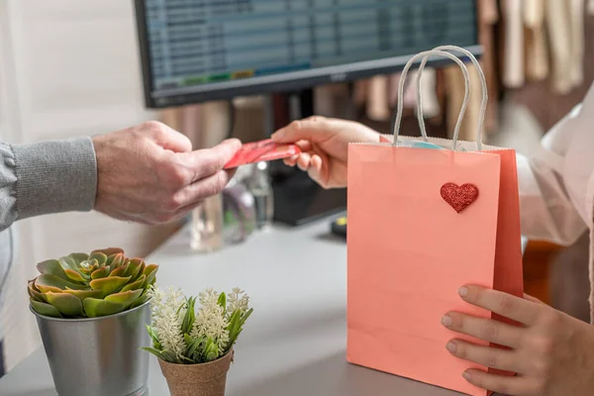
Would you say the spot at pixel (8, 196) sits under 70 inches away from the camera? Yes.
is the camera less than 30 inches away from the red credit card No.
Are the camera and the bag handle at (481, 103) separated by more than 21 inches? Yes.
Work out how far the bag handle at (481, 103) is from the spot at pixel (280, 7). (in inches) No need to be exact. 20
Of the spot at pixel (280, 7) and the succulent plant, which sits deeper in the scene? spot at pixel (280, 7)
